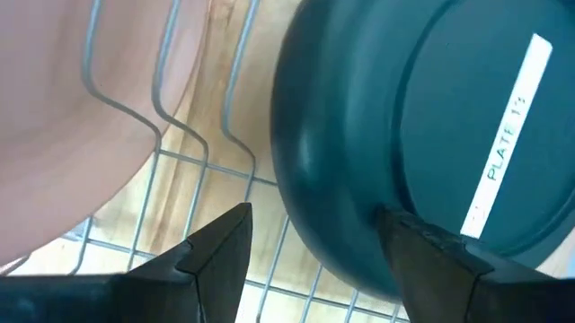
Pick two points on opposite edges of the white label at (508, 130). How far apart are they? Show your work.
Actual span ≈ 8.9 cm
Opposite edges: (469, 235), (544, 38)
Apparent span = √((544 - 469)² + (235 - 38)²) = 211 px
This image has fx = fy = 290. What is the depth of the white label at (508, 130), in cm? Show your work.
Distance = focal length × actual span / apparent span = 290 × 8.9 / 211 = 12.2 cm
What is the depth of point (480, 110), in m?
0.12
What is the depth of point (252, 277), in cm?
18.9
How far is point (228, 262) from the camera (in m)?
0.08
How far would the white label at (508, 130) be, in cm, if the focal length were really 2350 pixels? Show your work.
Distance = focal length × actual span / apparent span = 2350 × 8.9 / 211 = 99.1 cm
